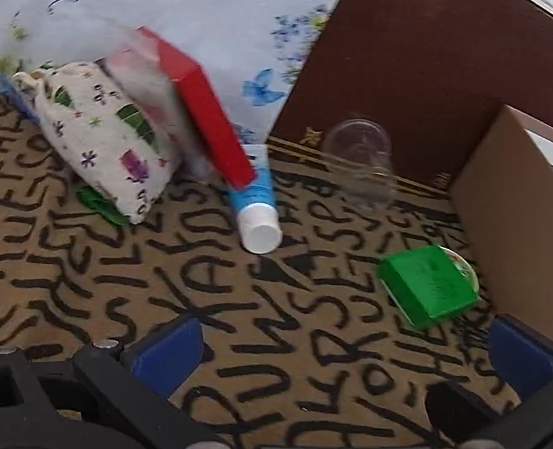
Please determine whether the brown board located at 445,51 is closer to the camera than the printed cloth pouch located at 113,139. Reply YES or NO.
NO
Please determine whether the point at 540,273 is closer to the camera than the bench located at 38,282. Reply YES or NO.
NO
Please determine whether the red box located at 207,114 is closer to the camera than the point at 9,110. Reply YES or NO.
YES
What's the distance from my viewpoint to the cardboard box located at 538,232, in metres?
around 0.325 m
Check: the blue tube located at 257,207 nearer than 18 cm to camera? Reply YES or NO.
NO
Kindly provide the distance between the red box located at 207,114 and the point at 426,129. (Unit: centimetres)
around 25.1 cm
